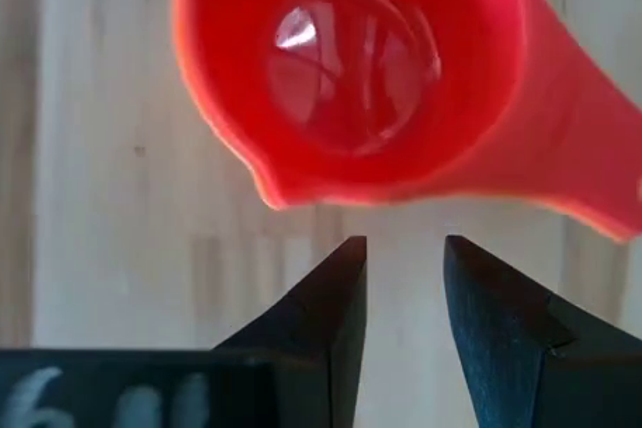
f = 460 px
* **end effector to the red cup axial:** 0.054 m
* **in-plane offset from the gripper axis to the red cup:** left: 0.001 m, up: 0.034 m
